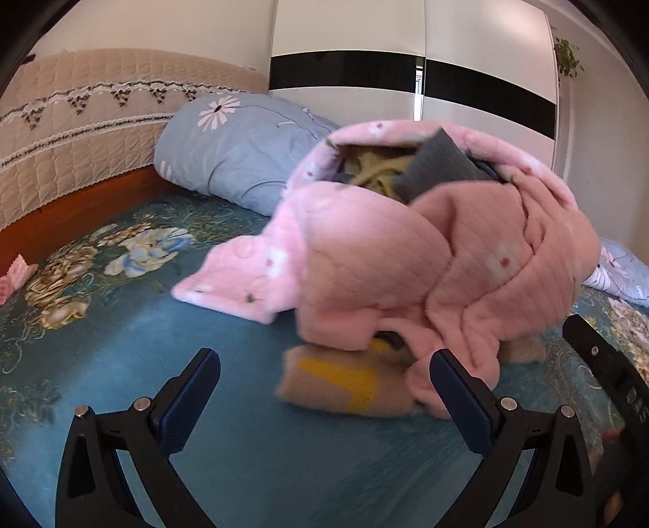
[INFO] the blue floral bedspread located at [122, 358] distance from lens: 172 mm.
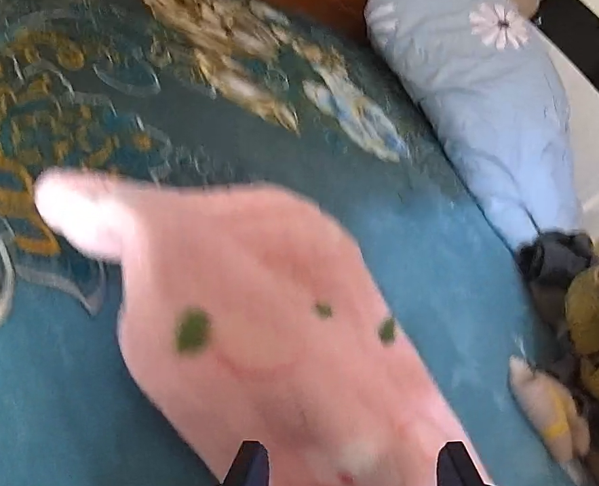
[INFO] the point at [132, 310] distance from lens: 121 mm.
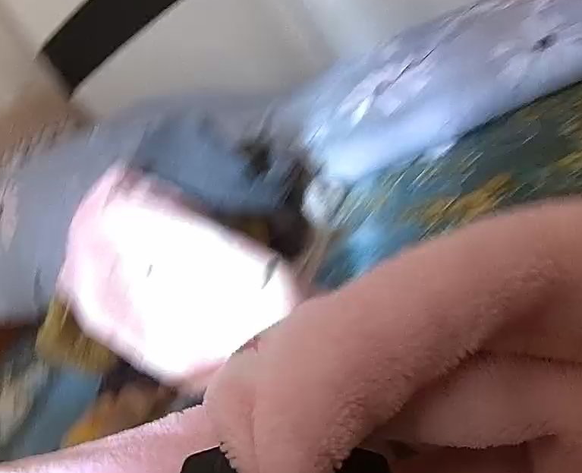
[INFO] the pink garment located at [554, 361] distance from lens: 102 mm.
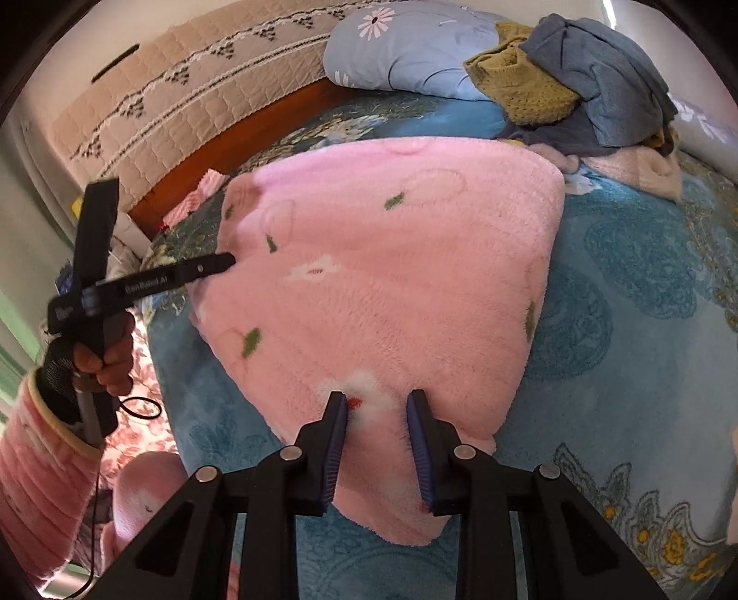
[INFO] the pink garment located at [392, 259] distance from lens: 151 mm.
